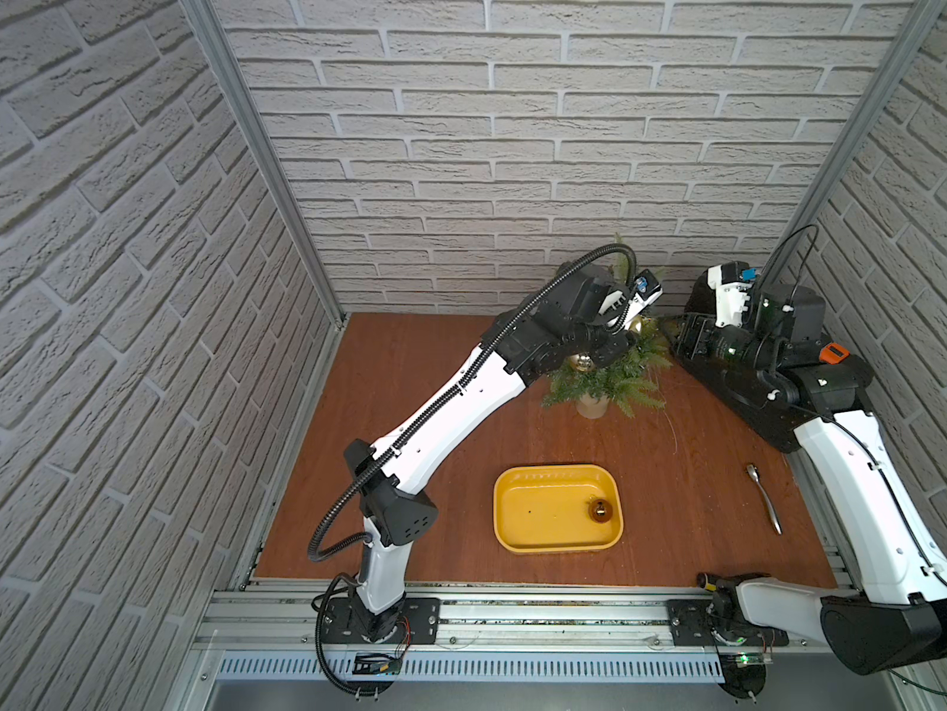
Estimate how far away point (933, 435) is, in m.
0.699
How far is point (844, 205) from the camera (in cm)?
89.9
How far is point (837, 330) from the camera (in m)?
0.915
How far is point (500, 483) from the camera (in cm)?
85.9
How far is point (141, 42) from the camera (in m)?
0.614
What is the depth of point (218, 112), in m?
0.781
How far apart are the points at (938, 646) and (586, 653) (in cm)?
49.1
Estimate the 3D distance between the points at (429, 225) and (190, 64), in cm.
49.4
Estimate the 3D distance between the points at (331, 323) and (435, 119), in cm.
66.4
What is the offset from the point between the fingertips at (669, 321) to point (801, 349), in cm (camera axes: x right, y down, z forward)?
8.8, 5.2, -19.8
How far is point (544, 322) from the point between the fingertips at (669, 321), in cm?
27.8
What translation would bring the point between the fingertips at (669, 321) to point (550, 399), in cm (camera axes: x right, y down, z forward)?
-18.1, 14.8, 22.9
